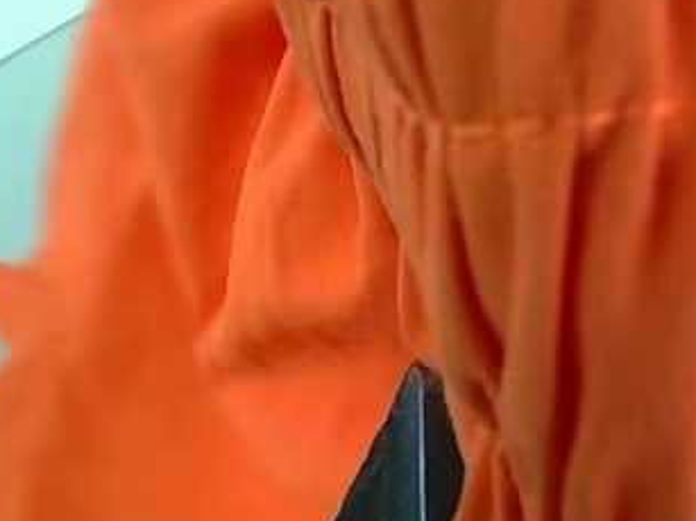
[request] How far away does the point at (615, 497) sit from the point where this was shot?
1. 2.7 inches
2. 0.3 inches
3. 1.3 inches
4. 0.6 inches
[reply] 1
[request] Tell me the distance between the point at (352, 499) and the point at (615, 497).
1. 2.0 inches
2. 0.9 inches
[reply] 2
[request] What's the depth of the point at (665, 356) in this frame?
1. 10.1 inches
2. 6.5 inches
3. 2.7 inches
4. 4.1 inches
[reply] 3
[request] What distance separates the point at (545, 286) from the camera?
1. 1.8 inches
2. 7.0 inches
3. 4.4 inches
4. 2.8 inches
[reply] 4
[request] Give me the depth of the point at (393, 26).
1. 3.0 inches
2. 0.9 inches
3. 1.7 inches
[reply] 1
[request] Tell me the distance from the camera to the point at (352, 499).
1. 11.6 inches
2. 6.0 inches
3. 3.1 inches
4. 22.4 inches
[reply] 3
